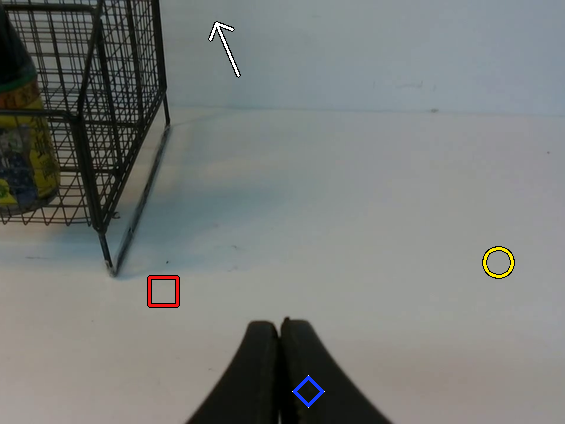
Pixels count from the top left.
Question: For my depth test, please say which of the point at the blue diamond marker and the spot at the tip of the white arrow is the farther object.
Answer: Of the pair the point at the blue diamond marker and the spot at the tip of the white arrow, the one farther out is the spot at the tip of the white arrow.

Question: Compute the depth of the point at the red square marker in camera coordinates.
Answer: In this image, the depth of the point at the red square marker is roughly 13.2 in.

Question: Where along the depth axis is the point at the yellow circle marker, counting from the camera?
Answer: The image puts the point at the yellow circle marker at a depth of 14.6 in.

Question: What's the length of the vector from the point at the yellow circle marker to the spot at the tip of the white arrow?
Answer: Measured point to point, the point at the yellow circle marker and the spot at the tip of the white arrow are 13.2 in apart.

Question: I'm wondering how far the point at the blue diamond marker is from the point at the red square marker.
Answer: The actual distance between the point at the red square marker and the point at the blue diamond marker is close to 10.4 in.

